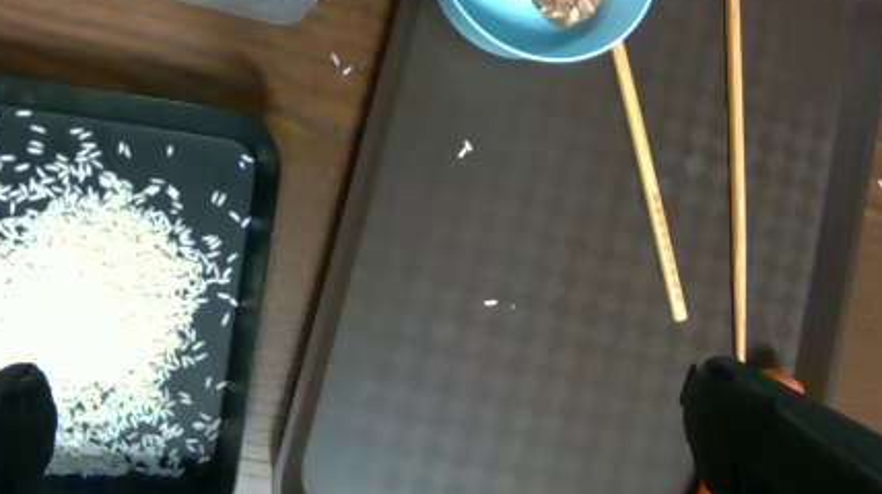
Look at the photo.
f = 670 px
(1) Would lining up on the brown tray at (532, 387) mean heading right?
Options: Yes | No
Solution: Yes
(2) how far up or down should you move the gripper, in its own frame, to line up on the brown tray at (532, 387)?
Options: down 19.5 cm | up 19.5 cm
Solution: down 19.5 cm
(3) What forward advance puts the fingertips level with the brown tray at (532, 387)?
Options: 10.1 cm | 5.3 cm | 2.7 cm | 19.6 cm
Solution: 19.6 cm
